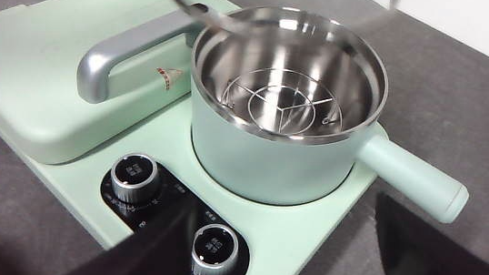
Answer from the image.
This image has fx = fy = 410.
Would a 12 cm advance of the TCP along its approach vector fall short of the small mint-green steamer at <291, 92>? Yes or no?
yes
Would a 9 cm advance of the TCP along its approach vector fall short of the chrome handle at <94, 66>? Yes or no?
yes
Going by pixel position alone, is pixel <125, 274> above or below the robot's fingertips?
Pixel <125, 274> appears below the robot's fingertips in the image.
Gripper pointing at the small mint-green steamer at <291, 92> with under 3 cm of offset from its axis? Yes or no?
no
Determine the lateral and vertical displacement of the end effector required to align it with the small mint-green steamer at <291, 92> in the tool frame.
The gripper should go 0.5 cm right and 4.9 cm down.
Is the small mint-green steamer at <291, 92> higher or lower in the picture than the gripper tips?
The small mint-green steamer at <291, 92> is higher in the picture.
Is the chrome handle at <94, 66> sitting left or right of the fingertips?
Left, judging by the image.
